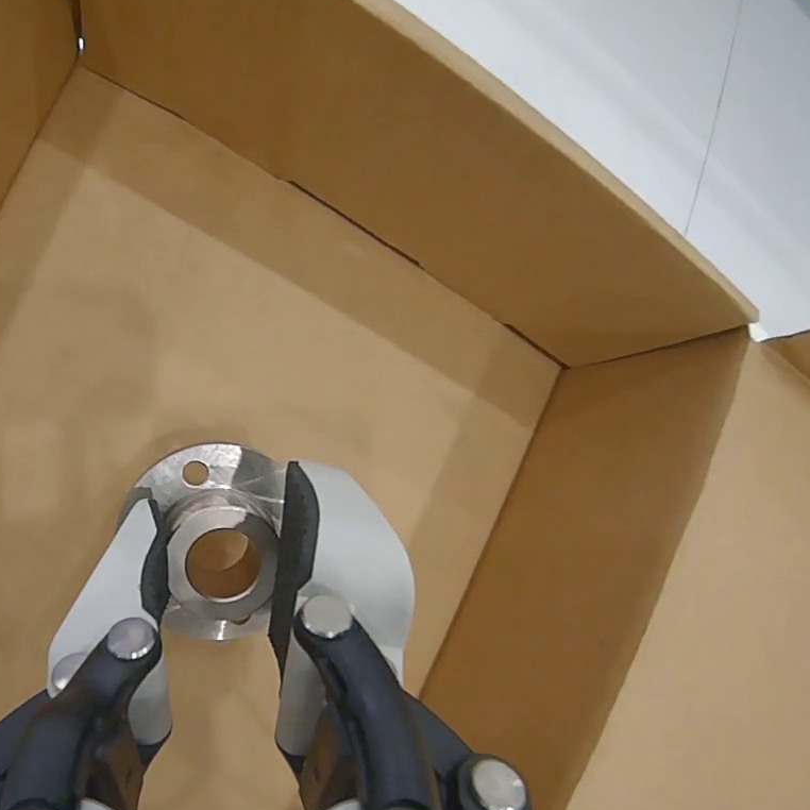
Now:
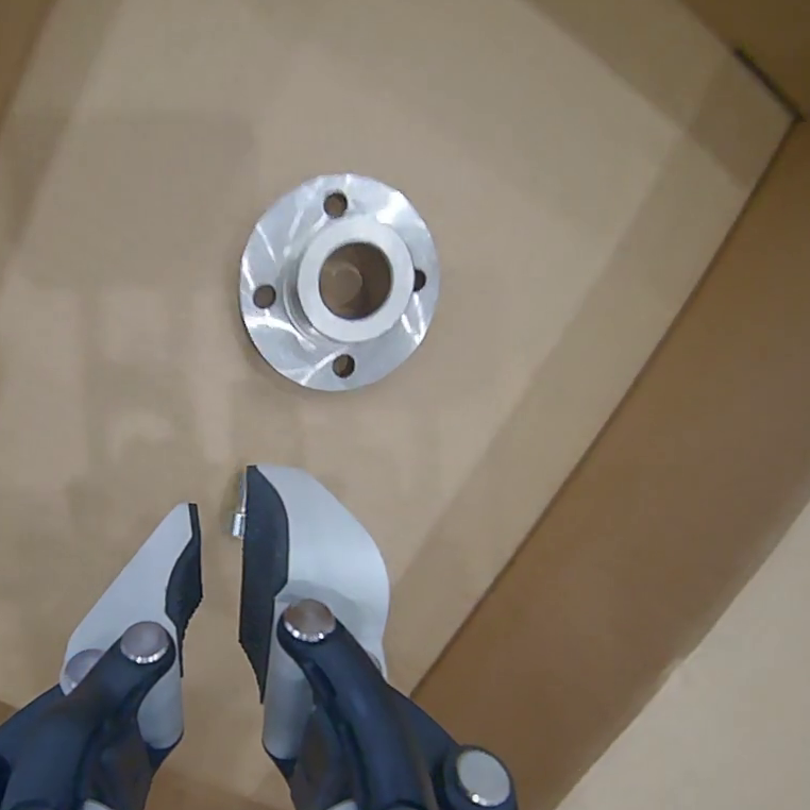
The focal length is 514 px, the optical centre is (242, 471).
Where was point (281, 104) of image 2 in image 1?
[153, 392]
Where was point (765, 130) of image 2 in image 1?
[540, 377]
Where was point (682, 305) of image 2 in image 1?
[497, 517]
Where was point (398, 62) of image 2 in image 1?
[247, 355]
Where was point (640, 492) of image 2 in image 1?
[483, 693]
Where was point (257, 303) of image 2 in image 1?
hidden
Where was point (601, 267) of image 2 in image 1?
[428, 495]
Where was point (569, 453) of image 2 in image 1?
[427, 649]
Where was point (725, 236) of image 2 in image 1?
[521, 460]
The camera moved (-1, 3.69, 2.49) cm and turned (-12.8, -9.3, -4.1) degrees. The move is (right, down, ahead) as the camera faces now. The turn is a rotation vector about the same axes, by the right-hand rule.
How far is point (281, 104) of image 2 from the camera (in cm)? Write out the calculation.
Same point in image 1: (153, 392)
Lens distortion: too large to triangulate
Depth ~ 13.5 cm
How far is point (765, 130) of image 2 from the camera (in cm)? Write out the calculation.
Same point in image 1: (540, 377)
Lens distortion: too large to triangulate
Depth ~ 13.8 cm
